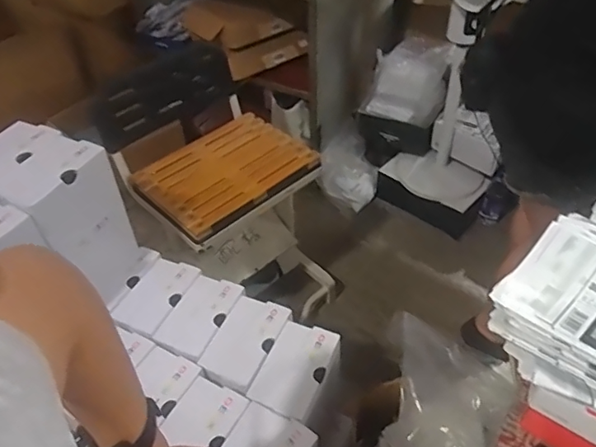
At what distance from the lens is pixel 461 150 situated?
65.39 inches

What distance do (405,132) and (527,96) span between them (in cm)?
79.4

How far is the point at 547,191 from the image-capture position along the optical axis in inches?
36.79

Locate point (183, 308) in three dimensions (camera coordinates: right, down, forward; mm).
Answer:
(-212, 157, 942)

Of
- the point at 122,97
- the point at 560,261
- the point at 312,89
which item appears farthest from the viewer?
the point at 312,89

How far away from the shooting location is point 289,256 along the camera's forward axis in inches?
58.66

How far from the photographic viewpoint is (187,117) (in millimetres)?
1811

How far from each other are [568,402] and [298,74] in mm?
1392

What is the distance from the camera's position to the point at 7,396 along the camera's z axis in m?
0.224

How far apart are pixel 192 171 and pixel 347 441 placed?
27.07 inches

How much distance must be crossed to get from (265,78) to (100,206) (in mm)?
988

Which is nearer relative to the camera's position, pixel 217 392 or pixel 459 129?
pixel 217 392

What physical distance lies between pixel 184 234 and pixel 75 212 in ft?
0.909

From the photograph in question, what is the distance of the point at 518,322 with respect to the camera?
0.517 meters

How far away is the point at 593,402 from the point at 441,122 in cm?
130.2

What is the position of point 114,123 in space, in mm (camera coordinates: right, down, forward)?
(-426, -232, 1178)

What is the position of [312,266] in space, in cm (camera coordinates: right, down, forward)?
(4.4, 12.8, 150.4)

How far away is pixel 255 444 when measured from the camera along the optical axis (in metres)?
0.747

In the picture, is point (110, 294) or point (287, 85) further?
point (287, 85)

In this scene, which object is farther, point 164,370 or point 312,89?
point 312,89

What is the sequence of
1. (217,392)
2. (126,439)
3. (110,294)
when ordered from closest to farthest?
1. (126,439)
2. (217,392)
3. (110,294)

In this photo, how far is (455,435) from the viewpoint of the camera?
27.69 inches

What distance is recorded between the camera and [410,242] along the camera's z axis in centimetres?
171.9
